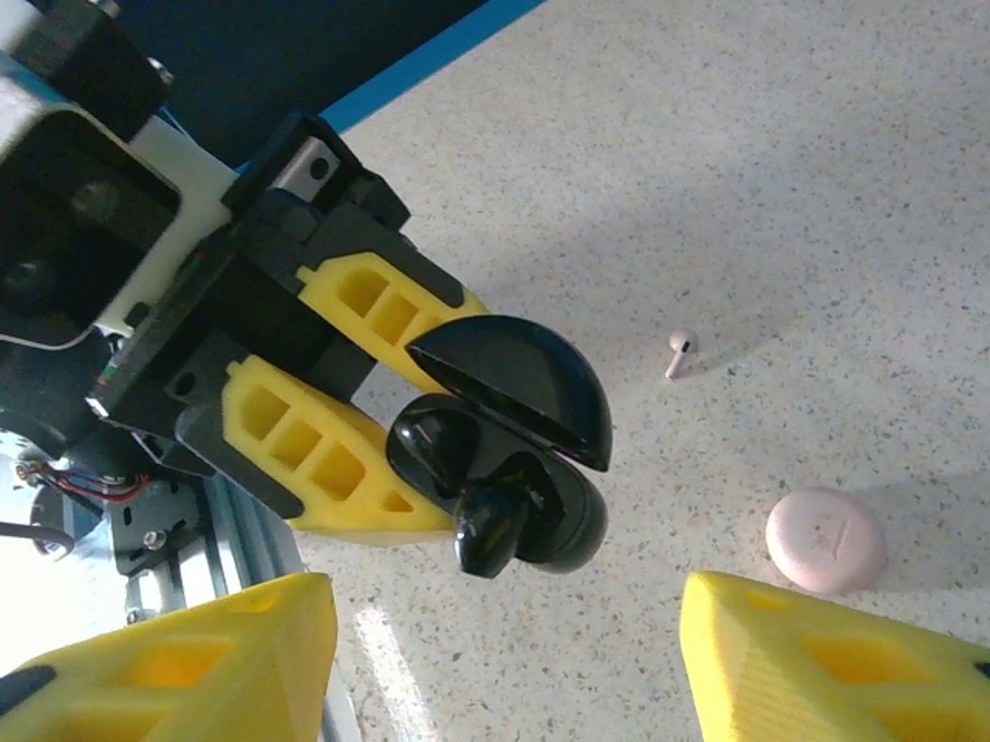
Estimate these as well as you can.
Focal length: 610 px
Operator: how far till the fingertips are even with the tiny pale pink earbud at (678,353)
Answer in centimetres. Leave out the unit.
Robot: 26.0
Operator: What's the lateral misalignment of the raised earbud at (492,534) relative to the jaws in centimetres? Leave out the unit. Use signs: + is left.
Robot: +0.2
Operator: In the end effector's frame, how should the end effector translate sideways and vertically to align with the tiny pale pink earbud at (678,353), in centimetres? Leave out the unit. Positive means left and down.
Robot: (-10.4, +7.3)
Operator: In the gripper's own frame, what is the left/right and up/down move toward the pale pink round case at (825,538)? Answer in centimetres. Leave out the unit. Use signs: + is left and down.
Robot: (-14.7, +11.5)
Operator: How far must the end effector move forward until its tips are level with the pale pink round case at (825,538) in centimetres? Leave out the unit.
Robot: 14.6
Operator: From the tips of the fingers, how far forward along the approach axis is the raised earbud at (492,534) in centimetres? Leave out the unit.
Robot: 1.1
